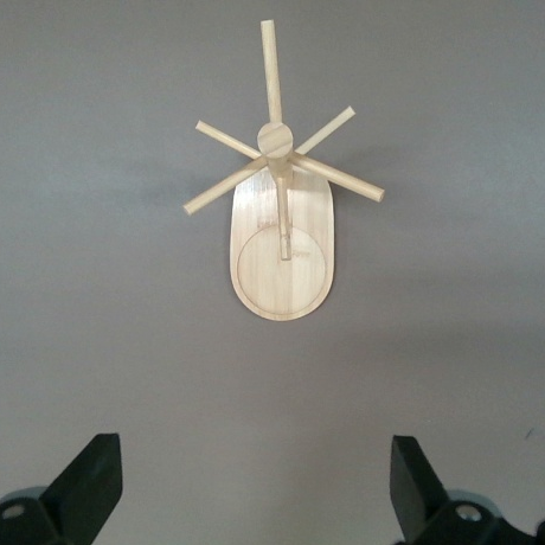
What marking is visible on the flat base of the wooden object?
A circular outline

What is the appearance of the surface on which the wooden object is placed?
It is a plain grey surface.

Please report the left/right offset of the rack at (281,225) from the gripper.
Right by 7 millimeters

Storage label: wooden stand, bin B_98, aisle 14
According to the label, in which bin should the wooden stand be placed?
Bin B_98

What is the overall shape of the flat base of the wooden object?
An oblong with rounded ends

